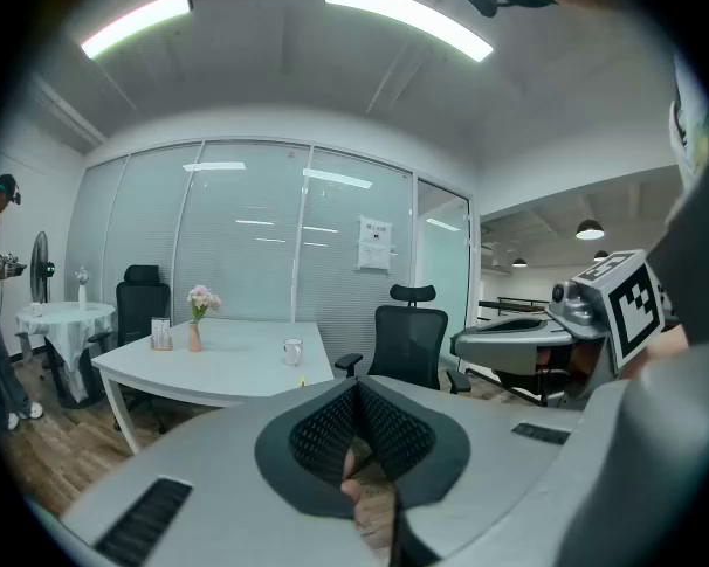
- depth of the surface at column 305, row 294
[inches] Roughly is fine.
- The camera is 58 inches from the surface at column 305, row 294.
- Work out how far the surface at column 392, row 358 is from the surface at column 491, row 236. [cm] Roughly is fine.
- approx 365 centimeters
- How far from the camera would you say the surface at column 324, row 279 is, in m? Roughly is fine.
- The depth is 1.53 meters.
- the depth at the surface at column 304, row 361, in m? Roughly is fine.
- Maybe 0.72 meters.
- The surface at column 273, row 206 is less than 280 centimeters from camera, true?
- Yes
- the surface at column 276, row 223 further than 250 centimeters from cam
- No
